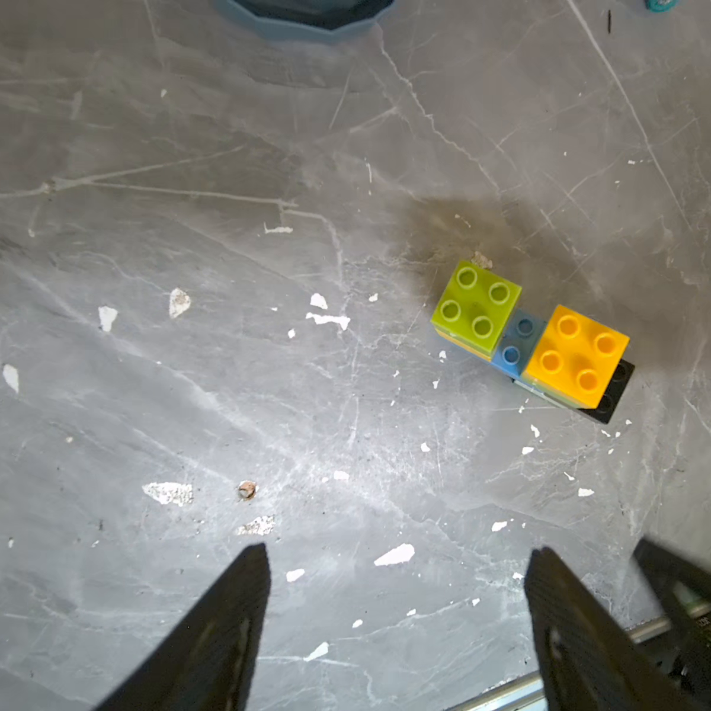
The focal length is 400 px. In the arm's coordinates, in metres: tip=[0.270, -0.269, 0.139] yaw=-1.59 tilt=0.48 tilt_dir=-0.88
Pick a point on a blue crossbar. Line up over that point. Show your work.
Blue crossbar: pixel (517, 344)
Going straight down, the gripper lands at: (301, 409)
Error right in the image ≈ 0.092 m
Error up in the image ≈ 0.037 m
Image right, in the arm's axes = (cos(yaw), sin(yaw)) = (cos(-1.59), sin(-1.59)) = (-0.019, -1.000)
Image up, in the arm's axes = (-sin(yaw), cos(yaw)) = (1.000, -0.019)
Move = error right · image right + error up · image up = 0.092 · (-0.019, -1.000) + 0.037 · (1.000, -0.019) = (0.035, -0.093) m
Target = tip + move = (0.270, -0.269) + (0.035, -0.093) = (0.305, -0.362) m
Distance to move = √(0.035² + (-0.093)²) = 0.099 m
Lined up before moving (within 0.02 m)? 0.099 ≥ 0.02, so no
